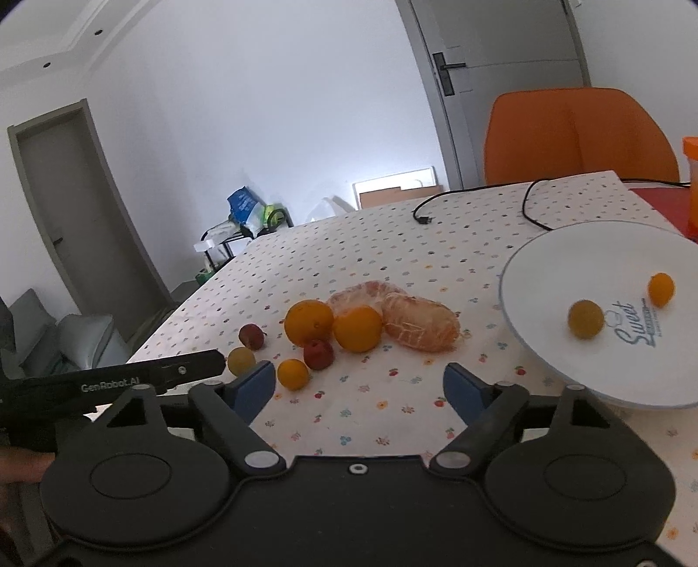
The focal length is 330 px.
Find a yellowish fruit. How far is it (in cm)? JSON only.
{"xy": [292, 373], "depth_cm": 23.4}
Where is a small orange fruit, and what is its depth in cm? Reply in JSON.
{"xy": [357, 329], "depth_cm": 24.5}
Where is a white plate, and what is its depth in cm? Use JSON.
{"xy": [604, 262], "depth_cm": 22.0}
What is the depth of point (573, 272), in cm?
22.6
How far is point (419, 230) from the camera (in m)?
0.420
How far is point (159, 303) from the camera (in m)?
2.448
